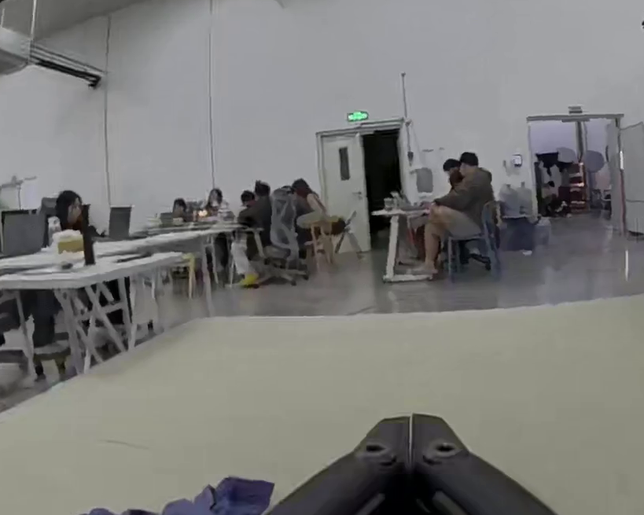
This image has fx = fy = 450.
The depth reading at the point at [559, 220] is 7.1 m.
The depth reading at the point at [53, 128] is 8.5 m.
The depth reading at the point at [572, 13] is 6.0 m.
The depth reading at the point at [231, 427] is 0.8 m.
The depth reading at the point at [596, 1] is 5.9 m.
